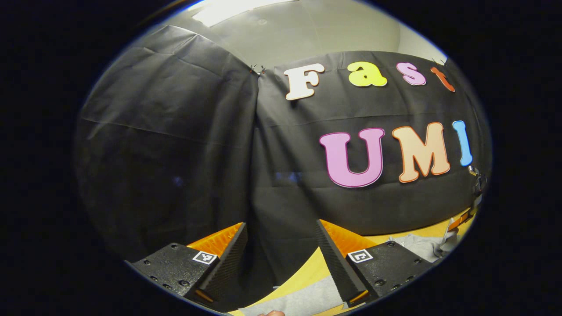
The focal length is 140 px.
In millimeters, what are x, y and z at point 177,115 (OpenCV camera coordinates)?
(-391, -192, 401)

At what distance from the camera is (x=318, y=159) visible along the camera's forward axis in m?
0.738

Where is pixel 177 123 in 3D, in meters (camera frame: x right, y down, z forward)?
(-0.387, -0.158, 0.404)

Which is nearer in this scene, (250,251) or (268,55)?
(250,251)

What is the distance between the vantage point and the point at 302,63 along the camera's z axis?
0.820m

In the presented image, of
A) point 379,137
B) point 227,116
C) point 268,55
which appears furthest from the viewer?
point 268,55

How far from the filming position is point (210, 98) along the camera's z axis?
55.2 cm

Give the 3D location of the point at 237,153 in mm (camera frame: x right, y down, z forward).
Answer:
(-228, -41, 720)

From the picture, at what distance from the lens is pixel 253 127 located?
0.866 meters

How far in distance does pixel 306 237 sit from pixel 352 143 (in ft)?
2.163

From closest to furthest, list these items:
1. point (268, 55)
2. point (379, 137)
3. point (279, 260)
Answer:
point (379, 137) < point (279, 260) < point (268, 55)

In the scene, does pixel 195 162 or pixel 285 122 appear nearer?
pixel 195 162

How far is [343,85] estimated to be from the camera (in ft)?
2.222

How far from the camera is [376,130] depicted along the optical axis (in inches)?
21.95

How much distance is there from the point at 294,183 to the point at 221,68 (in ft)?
2.922

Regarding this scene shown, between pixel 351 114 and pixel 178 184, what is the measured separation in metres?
0.880

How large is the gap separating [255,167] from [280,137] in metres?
0.259

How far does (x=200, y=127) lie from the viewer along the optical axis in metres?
0.509

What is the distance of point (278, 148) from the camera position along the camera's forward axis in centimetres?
84.7

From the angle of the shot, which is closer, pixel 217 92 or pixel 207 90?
pixel 207 90

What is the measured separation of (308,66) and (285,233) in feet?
4.303

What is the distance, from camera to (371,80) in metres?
0.584

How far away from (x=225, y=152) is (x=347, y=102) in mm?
722
